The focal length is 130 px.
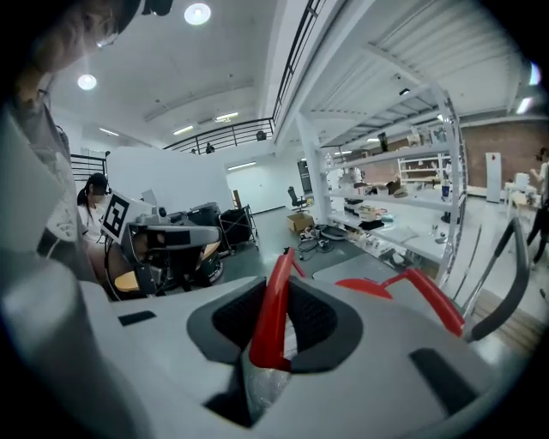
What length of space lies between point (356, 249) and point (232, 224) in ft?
6.640

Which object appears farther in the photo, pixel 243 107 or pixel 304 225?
pixel 243 107

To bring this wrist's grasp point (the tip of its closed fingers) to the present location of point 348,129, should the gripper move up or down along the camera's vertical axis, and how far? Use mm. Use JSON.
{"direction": "up", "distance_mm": 1057}

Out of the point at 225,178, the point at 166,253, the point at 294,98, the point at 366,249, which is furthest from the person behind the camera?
the point at 225,178

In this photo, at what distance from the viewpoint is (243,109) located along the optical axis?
6276mm

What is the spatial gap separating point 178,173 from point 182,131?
623.7cm

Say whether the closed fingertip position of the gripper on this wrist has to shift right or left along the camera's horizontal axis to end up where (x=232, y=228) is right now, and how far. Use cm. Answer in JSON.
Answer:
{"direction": "left", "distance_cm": 80.7}

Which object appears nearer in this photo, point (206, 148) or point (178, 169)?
point (178, 169)

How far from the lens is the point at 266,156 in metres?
5.811

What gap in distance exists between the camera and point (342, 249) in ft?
5.569

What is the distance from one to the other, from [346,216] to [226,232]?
85.06 inches

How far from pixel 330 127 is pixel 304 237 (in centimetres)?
366.5

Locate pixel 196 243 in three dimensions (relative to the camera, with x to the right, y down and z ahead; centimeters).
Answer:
(-11.4, 4.0, 16.5)

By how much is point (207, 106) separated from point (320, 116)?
20.229ft

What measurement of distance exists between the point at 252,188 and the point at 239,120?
4881 mm

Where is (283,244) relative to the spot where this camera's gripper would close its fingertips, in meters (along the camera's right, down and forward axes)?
(0.141, 0.489, 2.248)

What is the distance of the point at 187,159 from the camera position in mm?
2681

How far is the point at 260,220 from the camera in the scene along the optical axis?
4782 mm

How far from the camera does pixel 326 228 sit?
2217 millimetres

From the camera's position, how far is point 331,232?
2.067 m

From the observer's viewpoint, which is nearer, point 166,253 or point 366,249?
point 166,253

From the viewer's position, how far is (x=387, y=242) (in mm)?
1607

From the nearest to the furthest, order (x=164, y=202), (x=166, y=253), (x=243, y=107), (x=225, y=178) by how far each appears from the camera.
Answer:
(x=166, y=253), (x=164, y=202), (x=225, y=178), (x=243, y=107)

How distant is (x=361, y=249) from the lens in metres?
1.530

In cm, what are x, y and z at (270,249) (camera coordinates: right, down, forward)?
(-10.2, 61.3, 231.5)

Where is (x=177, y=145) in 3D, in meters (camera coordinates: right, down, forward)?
(-4.288, -3.040, 4.406)

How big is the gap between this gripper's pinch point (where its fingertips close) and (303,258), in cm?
179.4
